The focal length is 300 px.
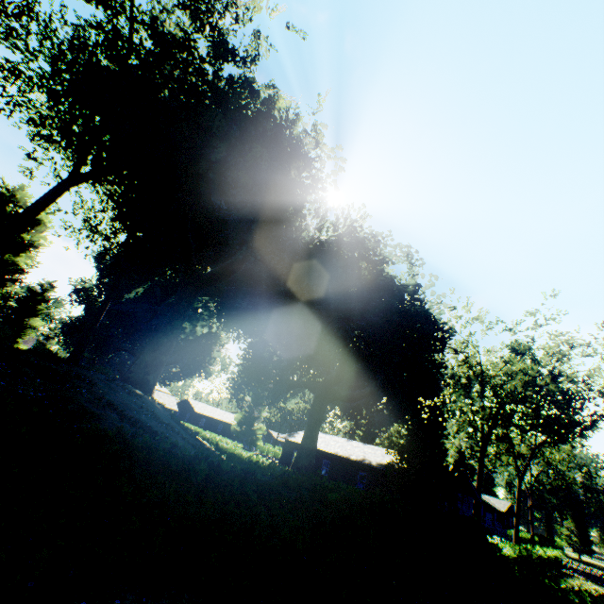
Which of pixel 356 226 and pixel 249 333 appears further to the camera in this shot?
pixel 249 333

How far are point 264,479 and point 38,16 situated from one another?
19006 mm

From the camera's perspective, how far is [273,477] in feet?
22.8

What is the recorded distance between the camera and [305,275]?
2533cm

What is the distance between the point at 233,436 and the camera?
242ft

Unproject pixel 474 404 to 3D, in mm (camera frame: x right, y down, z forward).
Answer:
(17769, 10564, 31156)

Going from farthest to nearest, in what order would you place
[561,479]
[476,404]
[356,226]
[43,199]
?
[561,479]
[476,404]
[356,226]
[43,199]

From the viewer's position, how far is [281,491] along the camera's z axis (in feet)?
22.2

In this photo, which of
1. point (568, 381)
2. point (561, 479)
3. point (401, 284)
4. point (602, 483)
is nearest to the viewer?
point (401, 284)

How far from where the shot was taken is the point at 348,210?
2581 cm

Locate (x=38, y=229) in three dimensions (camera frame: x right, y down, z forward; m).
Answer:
(-37.64, -10.30, 43.09)

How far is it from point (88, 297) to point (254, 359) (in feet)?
114

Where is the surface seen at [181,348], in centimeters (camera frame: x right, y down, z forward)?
(-1937, 752, 4862)

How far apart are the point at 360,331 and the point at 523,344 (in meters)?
21.8

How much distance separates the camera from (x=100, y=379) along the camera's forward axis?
15.7 meters

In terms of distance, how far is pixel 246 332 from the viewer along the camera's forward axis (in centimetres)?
3662

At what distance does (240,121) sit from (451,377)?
30035 mm

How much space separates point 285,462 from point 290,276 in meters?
27.3

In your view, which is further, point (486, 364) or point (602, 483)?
point (602, 483)

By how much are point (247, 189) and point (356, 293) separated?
1129cm

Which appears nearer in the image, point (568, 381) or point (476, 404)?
point (476, 404)

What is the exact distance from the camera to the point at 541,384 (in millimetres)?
34344

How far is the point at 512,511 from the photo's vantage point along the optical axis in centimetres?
7244
